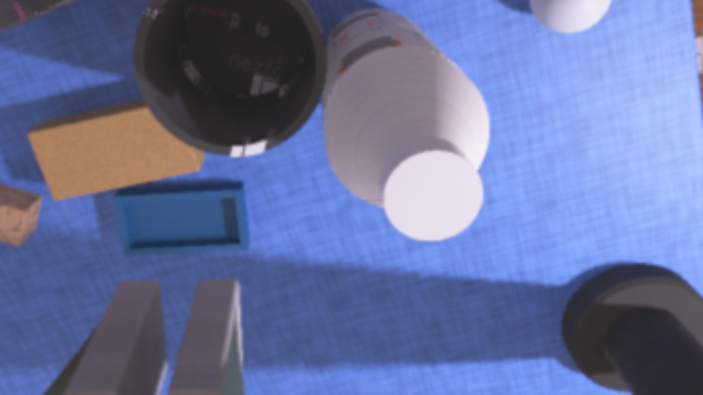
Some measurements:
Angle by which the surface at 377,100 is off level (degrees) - 63°
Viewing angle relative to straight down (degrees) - 25°
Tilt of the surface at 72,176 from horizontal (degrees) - 0°
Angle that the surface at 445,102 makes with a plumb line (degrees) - 27°
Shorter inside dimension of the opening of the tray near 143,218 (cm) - 3 cm
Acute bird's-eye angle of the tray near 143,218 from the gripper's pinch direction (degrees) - 3°
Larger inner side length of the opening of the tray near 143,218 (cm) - 7 cm
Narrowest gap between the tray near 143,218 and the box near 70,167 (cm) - 1 cm
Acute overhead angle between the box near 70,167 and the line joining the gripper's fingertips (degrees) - 12°
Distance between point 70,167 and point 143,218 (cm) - 6 cm
